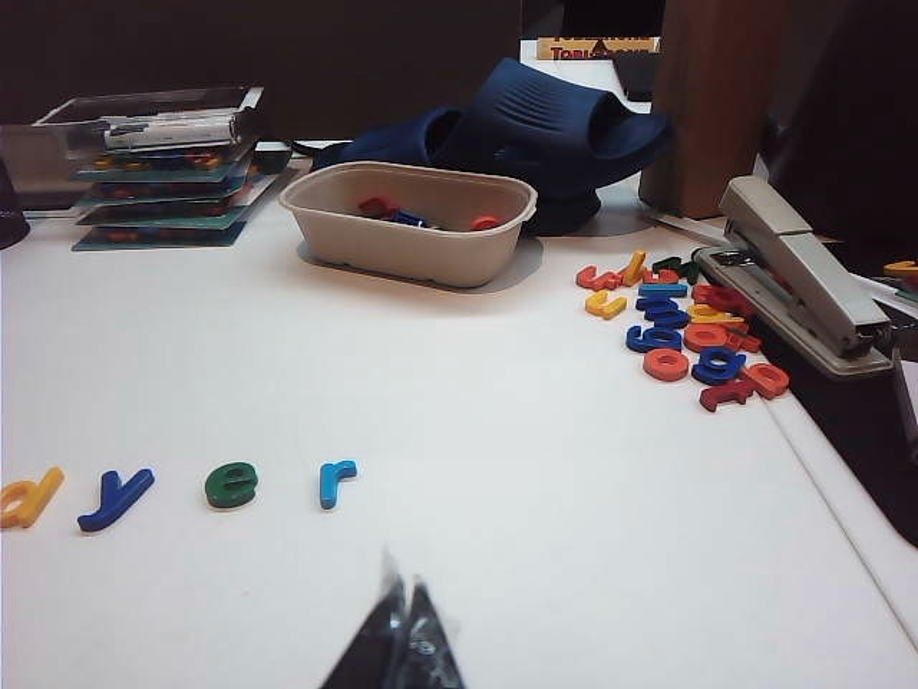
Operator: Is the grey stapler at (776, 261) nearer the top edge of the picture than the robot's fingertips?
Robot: Yes.
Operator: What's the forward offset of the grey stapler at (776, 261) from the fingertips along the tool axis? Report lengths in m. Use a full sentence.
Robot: Along where the gripper points, the separation between its tips and the grey stapler at (776, 261) is 0.309 m.
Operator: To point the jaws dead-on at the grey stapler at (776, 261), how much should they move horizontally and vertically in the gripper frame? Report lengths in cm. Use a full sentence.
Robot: The alignment correction needed for the grey stapler at (776, 261) in the gripper's frame is 19.2 cm right and 8.6 cm down.
